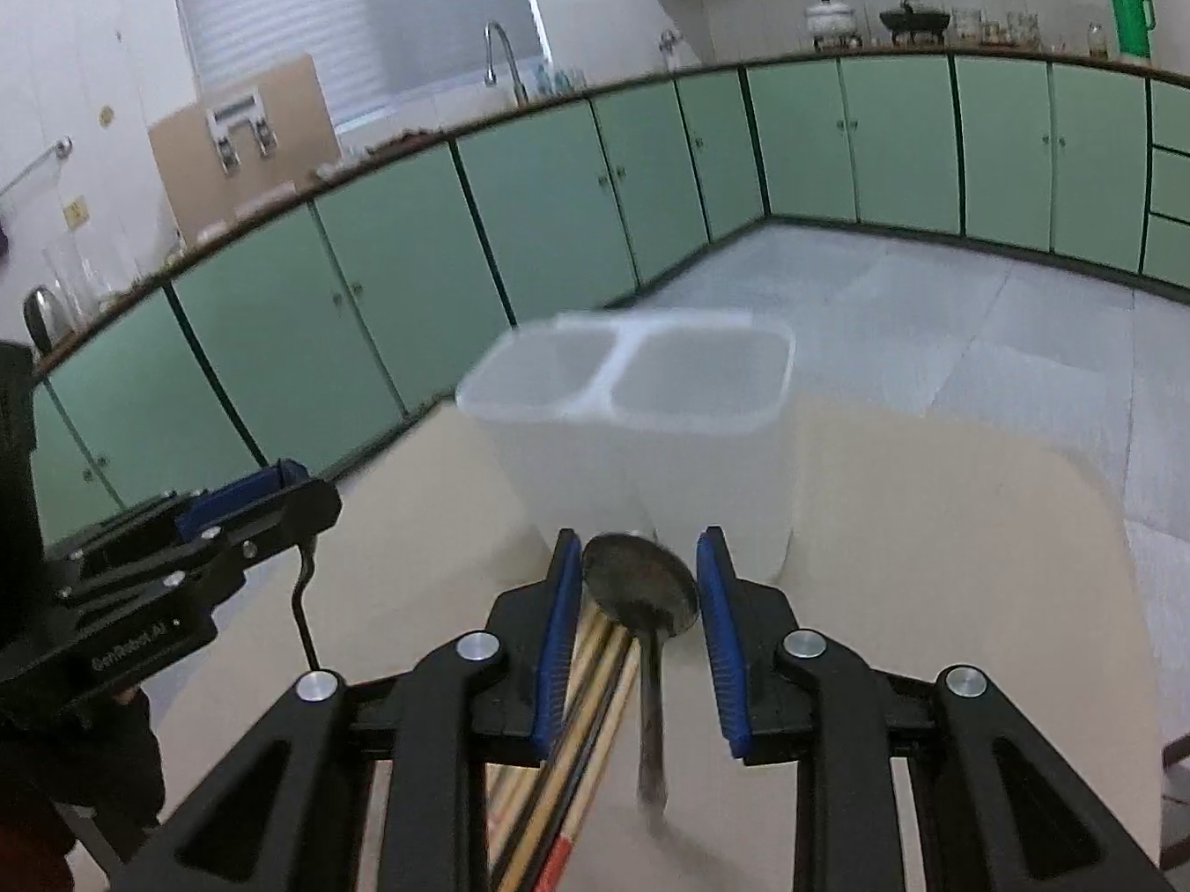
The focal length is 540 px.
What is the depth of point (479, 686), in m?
0.072
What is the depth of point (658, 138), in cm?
180.1
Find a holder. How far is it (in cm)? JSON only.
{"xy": [639, 421], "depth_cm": 20.2}
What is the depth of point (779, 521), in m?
0.234
